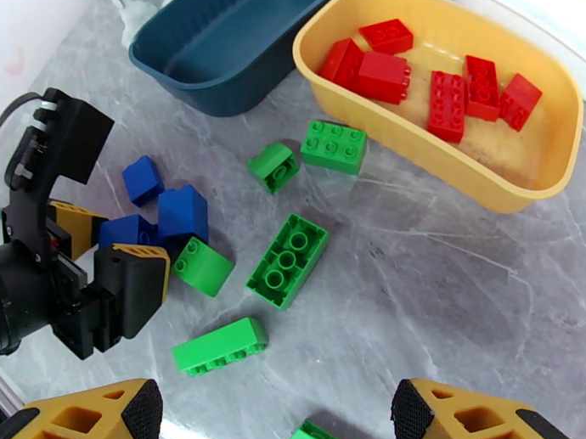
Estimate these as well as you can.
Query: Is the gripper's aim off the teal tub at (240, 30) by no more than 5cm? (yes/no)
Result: No.
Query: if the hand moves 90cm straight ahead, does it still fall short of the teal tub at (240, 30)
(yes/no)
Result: No.
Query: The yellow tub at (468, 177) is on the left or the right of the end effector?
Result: Right.
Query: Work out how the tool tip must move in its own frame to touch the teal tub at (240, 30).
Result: Left by 4.1cm / up by 11.2cm / forward by 37.5cm.
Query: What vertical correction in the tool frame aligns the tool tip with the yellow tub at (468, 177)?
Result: Up by 1.1cm.
